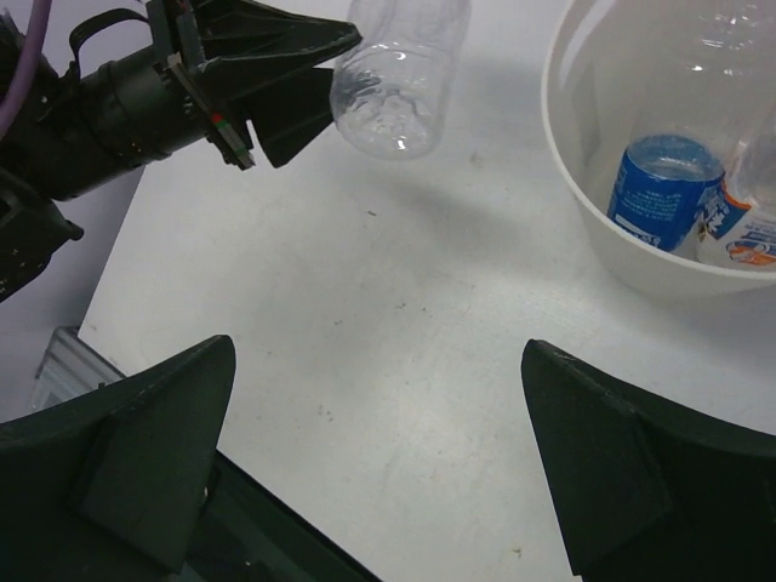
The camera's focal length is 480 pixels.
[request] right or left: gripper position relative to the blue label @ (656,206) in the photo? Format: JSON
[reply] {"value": "left"}
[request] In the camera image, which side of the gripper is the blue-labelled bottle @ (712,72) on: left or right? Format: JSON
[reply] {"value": "right"}
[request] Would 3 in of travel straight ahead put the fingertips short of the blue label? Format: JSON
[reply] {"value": true}
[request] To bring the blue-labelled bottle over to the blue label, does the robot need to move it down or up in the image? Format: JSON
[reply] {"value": "down"}
